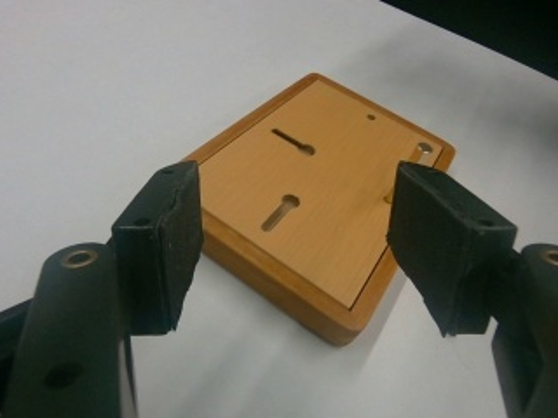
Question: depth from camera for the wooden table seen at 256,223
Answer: I don't see any wooden table in this image.

Question: How big is the depth gap between the point at 326,397 and the point at 443,293?
Answer: That's about 7.7 centimetres.

